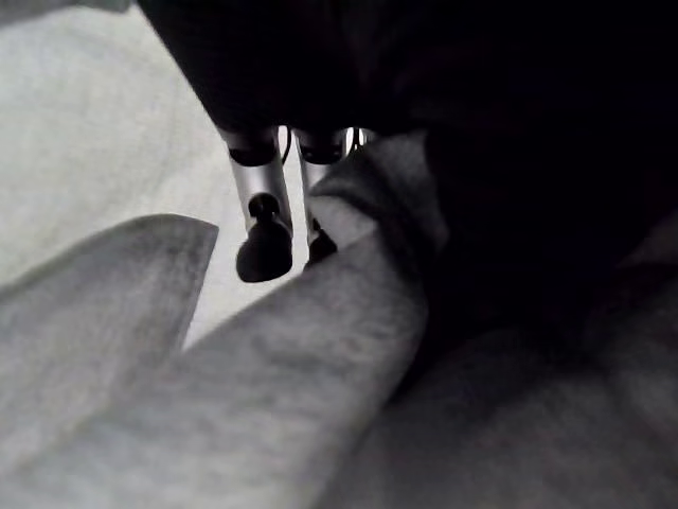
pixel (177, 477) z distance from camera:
57 mm
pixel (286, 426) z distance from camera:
68 mm
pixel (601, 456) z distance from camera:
65 mm
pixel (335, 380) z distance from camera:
73 mm
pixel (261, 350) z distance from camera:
75 mm
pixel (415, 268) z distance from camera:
70 mm
